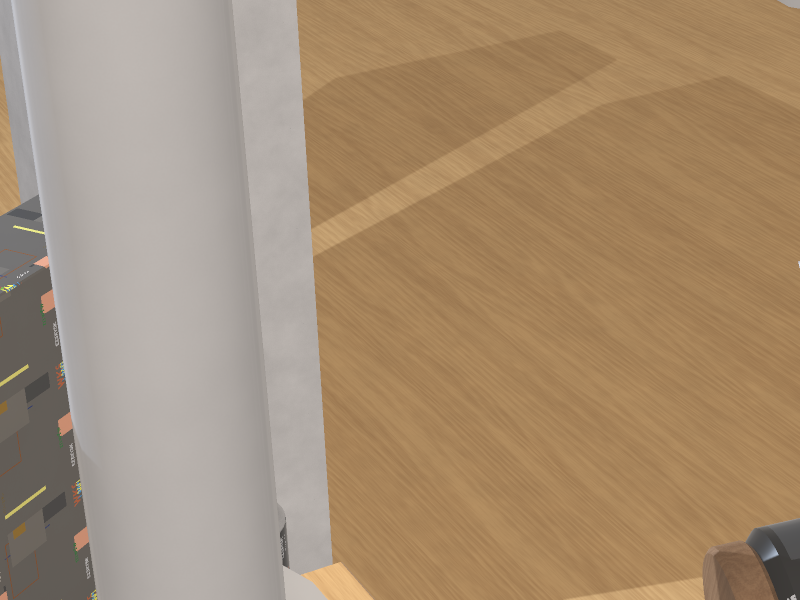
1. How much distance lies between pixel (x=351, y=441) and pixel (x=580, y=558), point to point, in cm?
about 40.1 centimetres
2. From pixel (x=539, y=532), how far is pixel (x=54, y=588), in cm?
about 144.2 centimetres
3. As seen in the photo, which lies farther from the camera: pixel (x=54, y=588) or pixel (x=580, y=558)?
pixel (x=580, y=558)
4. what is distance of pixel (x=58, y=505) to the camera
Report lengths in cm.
about 89.8 centimetres
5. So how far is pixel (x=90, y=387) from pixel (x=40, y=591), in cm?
about 18.9 centimetres
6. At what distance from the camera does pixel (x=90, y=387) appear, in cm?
about 74.9 centimetres
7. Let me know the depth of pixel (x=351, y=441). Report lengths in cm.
about 251.1 centimetres
